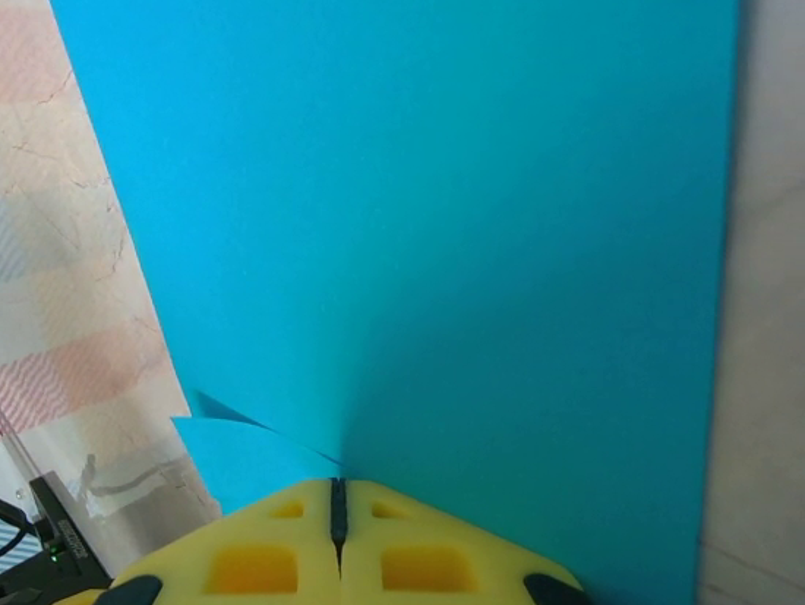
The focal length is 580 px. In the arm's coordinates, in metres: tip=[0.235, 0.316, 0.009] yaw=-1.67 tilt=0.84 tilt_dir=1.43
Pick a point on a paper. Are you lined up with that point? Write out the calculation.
Paper: at (428, 205)
Going straight down, the gripper lands at: (354, 503)
Offset right in the picture: about 0.013 m
Offset up in the picture: about 0.053 m
Picture right, in the arm's axes = (cos(yaw), sin(yaw)) = (cos(-1.67), sin(-1.67)) = (-0.099, -0.995)
Picture up, in the arm's axes = (-sin(yaw), cos(yaw)) = (0.995, -0.099)
Move = offset right * picture right + offset up * picture up = 0.013 * (-0.099, -0.995) + 0.053 * (0.995, -0.099) = (0.051, -0.018) m
Goal = tip + move = (0.235, 0.316) + (0.051, -0.018) = (0.286, 0.298) m
Distance to move = sqrt(0.051^2 + (-0.018)^2) = 0.054 m
Lined up (within 0.02 m)? 0.054 >= 0.02, so no
